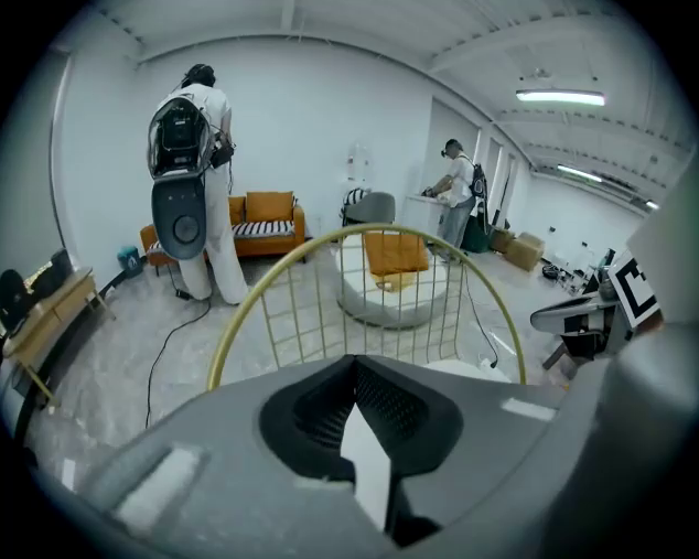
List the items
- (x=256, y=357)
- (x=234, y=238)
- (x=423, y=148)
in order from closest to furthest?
1. (x=256, y=357)
2. (x=234, y=238)
3. (x=423, y=148)

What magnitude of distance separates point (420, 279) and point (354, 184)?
1.384 m

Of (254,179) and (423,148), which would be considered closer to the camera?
(254,179)

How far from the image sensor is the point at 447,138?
1934 mm

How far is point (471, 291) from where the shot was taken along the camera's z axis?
1.522m

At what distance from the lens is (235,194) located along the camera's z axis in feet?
5.092

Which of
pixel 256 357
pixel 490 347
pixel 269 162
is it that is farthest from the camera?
pixel 269 162

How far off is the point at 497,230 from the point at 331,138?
3.608m

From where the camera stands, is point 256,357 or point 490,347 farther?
point 490,347

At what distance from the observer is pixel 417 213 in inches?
84.08

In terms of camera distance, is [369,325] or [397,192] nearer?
[369,325]

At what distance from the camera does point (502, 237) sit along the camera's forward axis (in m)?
2.704

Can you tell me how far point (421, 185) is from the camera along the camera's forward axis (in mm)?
2214

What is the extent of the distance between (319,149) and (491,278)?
2.764 metres

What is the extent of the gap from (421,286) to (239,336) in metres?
1.207

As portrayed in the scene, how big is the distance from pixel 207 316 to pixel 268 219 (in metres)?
1.145

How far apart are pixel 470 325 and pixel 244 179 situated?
2609 mm

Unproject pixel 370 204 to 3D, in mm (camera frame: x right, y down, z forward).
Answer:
(174, -609, 1273)

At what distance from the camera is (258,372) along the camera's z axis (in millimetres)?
697

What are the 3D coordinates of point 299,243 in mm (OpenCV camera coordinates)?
(-469, -339, 1499)

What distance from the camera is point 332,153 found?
166.1cm

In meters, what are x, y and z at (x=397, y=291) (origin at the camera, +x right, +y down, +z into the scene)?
(0.324, 0.083, 1.101)

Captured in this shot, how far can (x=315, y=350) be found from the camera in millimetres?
868
